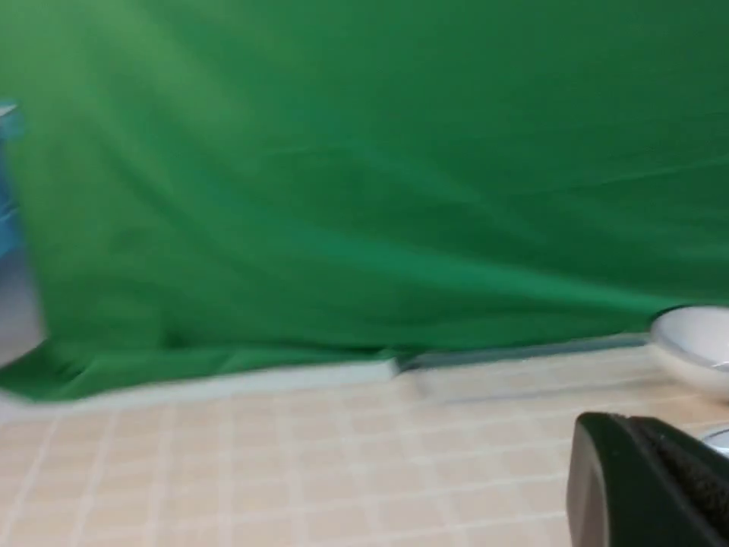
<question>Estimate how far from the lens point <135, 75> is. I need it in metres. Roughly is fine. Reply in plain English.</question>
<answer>The distance between the lens and point <135, 75> is 0.59 metres.</answer>
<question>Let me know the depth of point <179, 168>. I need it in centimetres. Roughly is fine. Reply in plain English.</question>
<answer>The camera sees point <179, 168> at a depth of 61 centimetres.</answer>
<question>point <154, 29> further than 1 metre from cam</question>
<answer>no</answer>
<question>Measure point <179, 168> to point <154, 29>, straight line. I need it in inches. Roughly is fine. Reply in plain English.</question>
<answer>The vector from point <179, 168> to point <154, 29> has a length of 5 inches.</answer>
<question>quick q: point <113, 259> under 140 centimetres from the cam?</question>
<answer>yes</answer>
